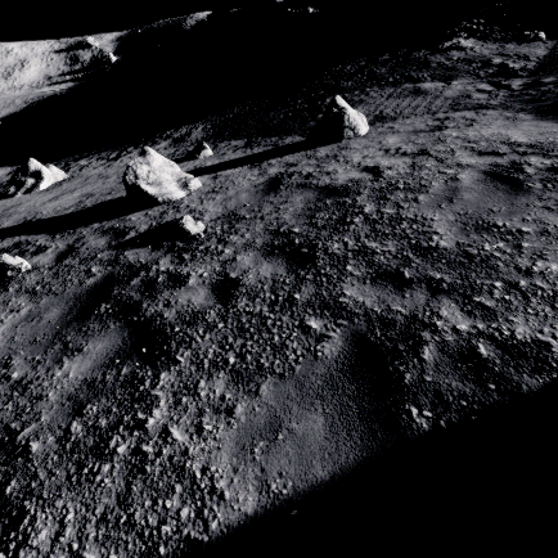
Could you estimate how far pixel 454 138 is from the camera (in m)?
8.48

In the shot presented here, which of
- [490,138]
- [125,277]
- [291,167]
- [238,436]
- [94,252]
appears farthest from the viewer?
[291,167]

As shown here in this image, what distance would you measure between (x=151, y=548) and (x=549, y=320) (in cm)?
340

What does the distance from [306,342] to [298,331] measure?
21 cm

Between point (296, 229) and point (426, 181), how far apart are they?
2.17 meters

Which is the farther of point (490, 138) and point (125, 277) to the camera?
point (490, 138)

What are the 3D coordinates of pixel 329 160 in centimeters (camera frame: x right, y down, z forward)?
(111, -262, 920)

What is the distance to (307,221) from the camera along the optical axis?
245 inches

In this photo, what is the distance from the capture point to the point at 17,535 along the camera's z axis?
9.08 ft

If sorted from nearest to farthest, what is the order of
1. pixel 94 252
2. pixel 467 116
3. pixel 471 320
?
1. pixel 471 320
2. pixel 94 252
3. pixel 467 116

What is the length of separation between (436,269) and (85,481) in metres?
3.76

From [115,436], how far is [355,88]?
16652 mm

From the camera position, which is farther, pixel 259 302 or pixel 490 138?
pixel 490 138

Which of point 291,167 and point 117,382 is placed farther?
point 291,167

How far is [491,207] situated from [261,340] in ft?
11.2

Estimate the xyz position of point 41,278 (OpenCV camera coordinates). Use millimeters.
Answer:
(-3868, -7, 6629)

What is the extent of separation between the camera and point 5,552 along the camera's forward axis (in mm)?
2677

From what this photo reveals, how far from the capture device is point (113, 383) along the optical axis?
3.95 meters

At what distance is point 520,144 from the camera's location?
7218 millimetres

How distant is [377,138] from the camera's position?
10.2m

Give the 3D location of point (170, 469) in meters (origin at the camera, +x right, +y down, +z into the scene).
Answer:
(-0.81, 1.41, 2.98)

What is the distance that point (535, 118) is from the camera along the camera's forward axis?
8.58m

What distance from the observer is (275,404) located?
3.30m
